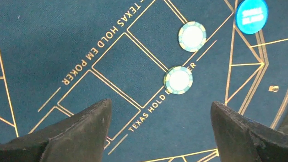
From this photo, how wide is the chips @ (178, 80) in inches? 1.7 inches
